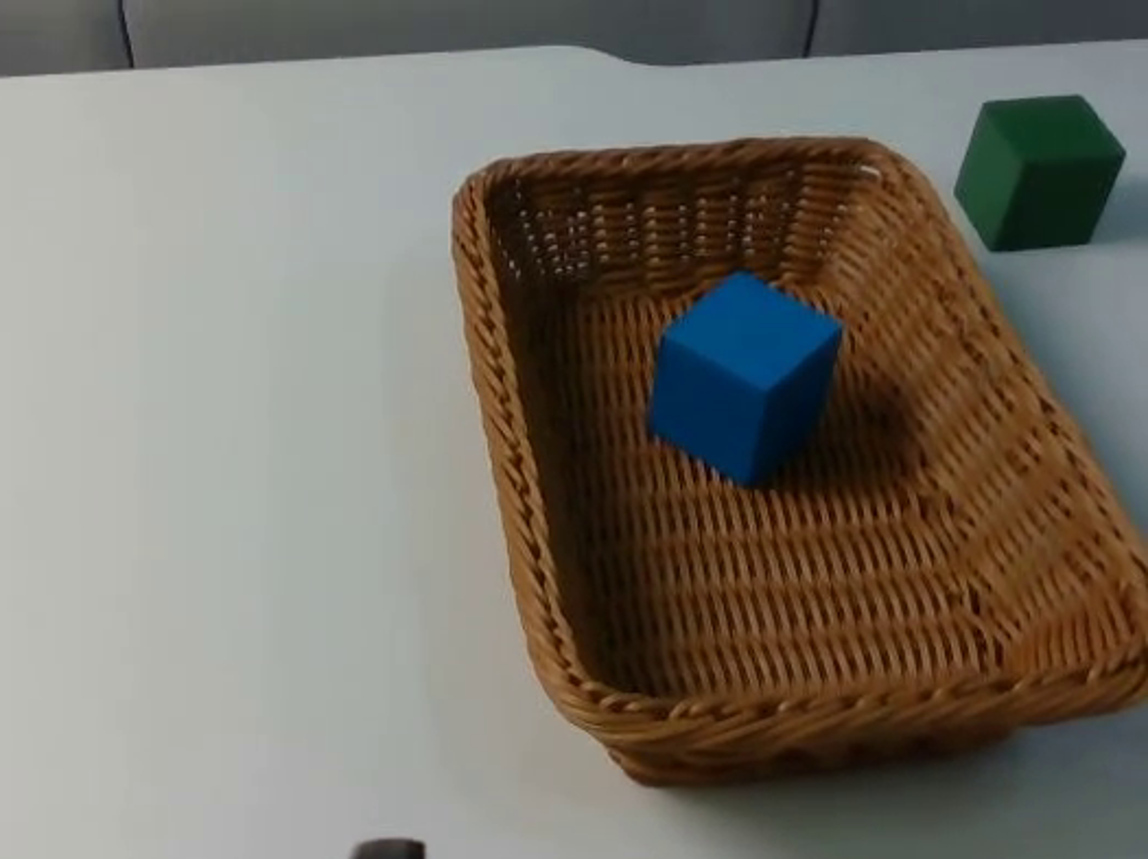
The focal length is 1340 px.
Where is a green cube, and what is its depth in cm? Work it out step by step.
Position in the image: (1044, 162)
Endpoints: (1035, 100), (1045, 246)
Apparent size = √((1045 − 1035)² + (246 − 100)²) = 146 px
Real size ≈ 6.8 cm
Depth = focal length × real size / apparent size = 1340 × 6.8 / 146 = 62.4 cm
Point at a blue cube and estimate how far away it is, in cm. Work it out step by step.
Position in the image: (746, 361)
Endpoints: (697, 458), (784, 294)
Apparent size = √((784 − 697)² + (458 − 294)²) = 186 px
Real size ≈ 7.1 cm
Depth = focal length × real size / apparent size = 1340 × 7.1 / 186 = 51.2 cm
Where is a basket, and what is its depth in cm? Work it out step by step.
Position in the image: (932, 584)
Endpoints: (498, 490), (1058, 406)
Apparent size = √((1058 − 498)² + (490 − 406)²) = 566 px
Real size ≈ 20.1 cm
Depth = focal length × real size / apparent size = 1340 × 20.1 / 566 = 47.6 cm
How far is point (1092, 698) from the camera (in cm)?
39.7
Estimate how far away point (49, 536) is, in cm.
53.3
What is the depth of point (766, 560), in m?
0.51
